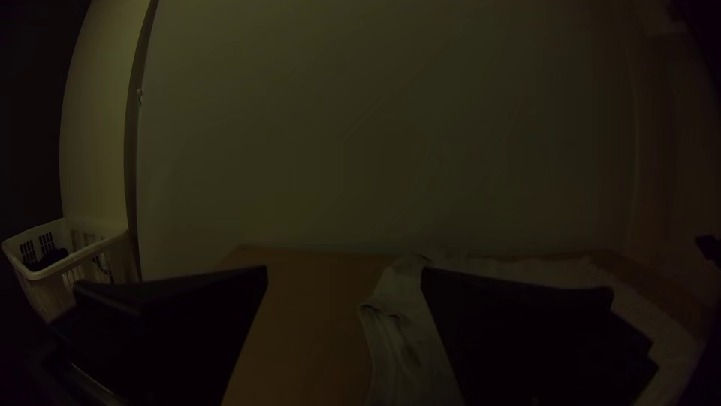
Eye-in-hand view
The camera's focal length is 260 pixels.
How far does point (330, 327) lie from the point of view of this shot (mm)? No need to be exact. 298
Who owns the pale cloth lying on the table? I can't tell from the photo
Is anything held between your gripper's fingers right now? Nothing appears to be held
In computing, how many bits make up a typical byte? Eight bits
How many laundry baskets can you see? Just one
